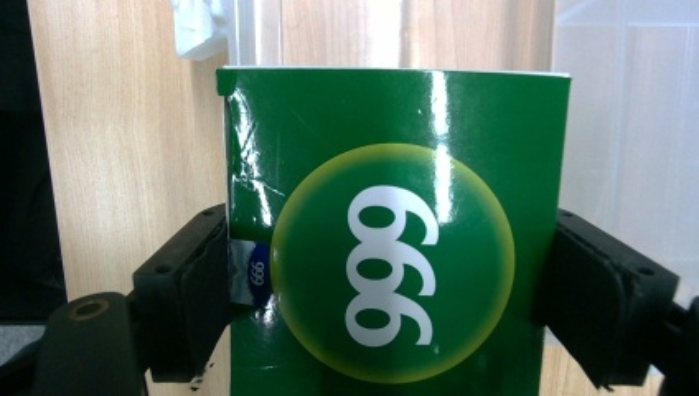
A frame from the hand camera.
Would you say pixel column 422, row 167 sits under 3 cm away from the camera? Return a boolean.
False

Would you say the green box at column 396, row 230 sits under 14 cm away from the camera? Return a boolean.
True

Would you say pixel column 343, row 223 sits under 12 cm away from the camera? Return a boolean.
True

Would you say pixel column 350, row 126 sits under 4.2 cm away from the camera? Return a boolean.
False

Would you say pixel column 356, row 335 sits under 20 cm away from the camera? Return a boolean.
True

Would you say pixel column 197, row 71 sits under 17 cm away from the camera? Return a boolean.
False

